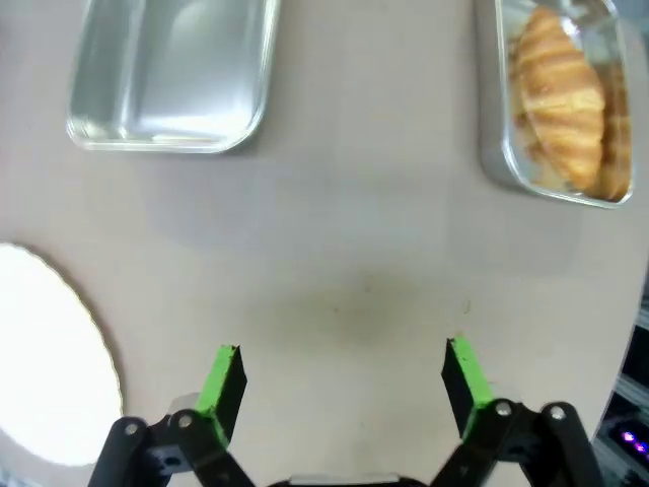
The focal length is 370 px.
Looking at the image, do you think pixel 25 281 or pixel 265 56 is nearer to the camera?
pixel 265 56

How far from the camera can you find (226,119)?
0.23 m

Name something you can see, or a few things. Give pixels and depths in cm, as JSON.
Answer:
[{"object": "golden-brown ridged croissant", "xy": [560, 96], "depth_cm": 20.0}, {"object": "shiny rectangular steel container", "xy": [497, 156], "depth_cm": 20.8}]

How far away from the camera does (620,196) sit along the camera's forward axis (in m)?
0.20

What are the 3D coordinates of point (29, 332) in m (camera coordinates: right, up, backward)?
(-0.256, -0.071, -0.239)

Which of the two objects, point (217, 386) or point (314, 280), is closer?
point (217, 386)

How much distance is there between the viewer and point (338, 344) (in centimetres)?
25.6

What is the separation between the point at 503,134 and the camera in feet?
0.62

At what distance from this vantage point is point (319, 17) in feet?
0.73

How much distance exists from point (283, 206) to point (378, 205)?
0.06m

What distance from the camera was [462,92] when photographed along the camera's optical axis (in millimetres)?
231

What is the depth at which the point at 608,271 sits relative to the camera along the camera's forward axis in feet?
0.84

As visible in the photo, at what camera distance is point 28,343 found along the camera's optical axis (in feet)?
0.79

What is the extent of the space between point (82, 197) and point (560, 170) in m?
0.35

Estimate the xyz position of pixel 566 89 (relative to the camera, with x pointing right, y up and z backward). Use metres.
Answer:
(0.167, 0.111, -0.198)

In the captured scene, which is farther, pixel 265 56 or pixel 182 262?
pixel 182 262

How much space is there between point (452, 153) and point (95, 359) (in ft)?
1.01

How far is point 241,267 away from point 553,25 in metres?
0.29
